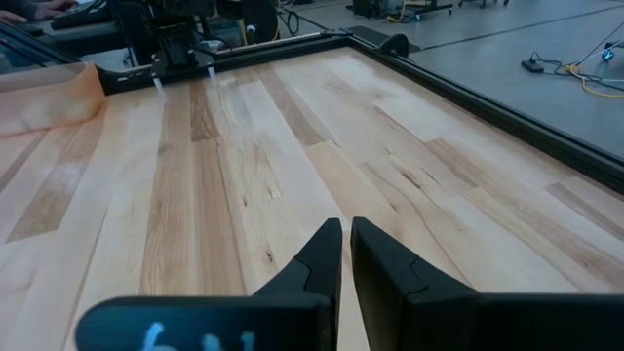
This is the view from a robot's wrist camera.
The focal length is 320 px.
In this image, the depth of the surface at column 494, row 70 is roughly two hundred eighty-six centimetres.
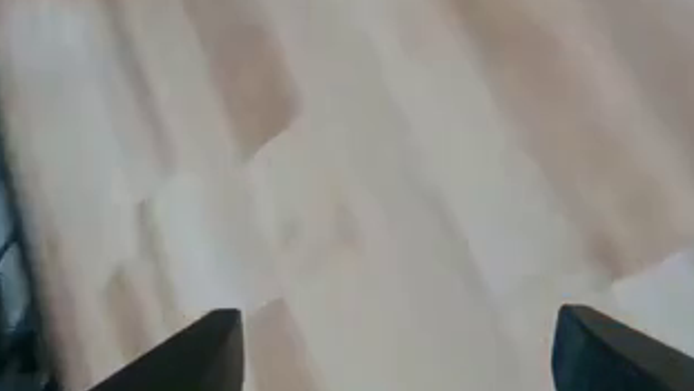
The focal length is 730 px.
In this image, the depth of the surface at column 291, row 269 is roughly thirty-six centimetres.
